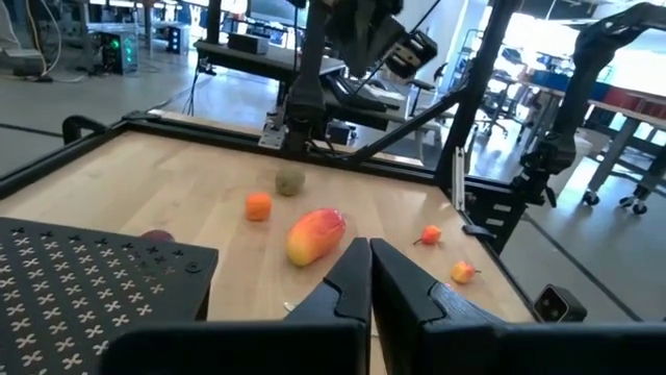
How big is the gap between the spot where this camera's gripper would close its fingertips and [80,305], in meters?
0.16

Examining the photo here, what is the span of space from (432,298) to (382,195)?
2.119 feet

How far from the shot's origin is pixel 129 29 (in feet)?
14.67

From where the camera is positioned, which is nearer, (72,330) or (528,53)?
(72,330)

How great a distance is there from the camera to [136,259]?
20.7cm

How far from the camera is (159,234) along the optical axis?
384mm

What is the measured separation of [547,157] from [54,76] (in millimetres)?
4754

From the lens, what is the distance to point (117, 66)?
4332 mm

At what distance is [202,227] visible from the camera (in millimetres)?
478

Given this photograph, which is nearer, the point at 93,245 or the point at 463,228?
the point at 93,245

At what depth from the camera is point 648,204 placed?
3802 millimetres

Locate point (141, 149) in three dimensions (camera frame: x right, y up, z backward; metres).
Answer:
(-0.381, 0.081, -0.655)

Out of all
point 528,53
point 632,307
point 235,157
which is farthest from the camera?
point 528,53

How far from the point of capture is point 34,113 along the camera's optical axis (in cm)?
275.9

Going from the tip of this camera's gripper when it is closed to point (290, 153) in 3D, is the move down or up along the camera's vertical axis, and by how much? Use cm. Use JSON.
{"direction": "up", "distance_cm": 10.4}

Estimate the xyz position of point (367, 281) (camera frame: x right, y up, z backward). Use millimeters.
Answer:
(7, -20, -75)

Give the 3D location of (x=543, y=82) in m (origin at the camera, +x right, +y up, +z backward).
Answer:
(2.555, 1.326, -4.096)

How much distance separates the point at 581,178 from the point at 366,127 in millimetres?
4525

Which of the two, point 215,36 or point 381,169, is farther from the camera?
point 215,36

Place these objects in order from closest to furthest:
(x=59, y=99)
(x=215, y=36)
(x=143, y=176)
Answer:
(x=143, y=176)
(x=215, y=36)
(x=59, y=99)

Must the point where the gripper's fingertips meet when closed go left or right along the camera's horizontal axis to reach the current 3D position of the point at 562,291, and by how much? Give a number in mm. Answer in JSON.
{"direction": "right", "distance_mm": 283}

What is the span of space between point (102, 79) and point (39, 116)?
1.43 m

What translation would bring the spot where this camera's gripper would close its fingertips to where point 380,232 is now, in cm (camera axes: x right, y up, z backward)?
(6.5, -5.2, -46.0)

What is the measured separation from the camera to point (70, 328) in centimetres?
15.8

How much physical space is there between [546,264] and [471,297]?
2371 mm

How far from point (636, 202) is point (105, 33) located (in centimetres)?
652.9

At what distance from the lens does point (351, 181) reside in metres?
0.73
